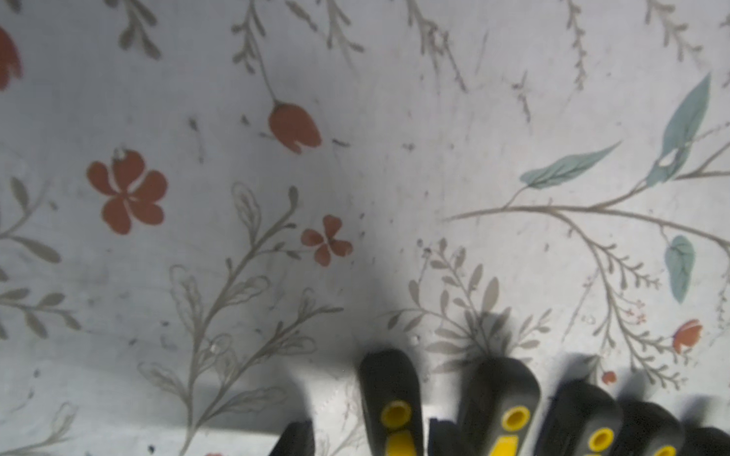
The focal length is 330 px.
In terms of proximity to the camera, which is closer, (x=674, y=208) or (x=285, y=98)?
(x=285, y=98)

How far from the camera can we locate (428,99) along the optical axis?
3.08 inches

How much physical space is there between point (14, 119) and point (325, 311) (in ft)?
0.24

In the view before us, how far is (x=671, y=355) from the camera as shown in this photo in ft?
0.36

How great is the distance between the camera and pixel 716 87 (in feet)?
0.29

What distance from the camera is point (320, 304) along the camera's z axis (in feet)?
0.28

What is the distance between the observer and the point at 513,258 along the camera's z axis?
91 mm

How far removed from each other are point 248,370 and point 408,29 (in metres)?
0.09

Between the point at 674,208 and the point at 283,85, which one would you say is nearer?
the point at 283,85

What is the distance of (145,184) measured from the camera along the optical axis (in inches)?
2.88

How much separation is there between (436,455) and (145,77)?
105 mm

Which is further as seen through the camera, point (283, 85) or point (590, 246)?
point (590, 246)

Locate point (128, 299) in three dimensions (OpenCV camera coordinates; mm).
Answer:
(-56, 16, 78)

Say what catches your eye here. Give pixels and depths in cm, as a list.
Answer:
- end file (398, 446): 8.2 cm

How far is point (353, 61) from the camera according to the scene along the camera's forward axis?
0.243 ft

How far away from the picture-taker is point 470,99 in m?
0.08

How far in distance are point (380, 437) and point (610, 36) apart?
0.11 m

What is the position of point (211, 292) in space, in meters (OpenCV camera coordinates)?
(-0.038, 0.015, 0.081)
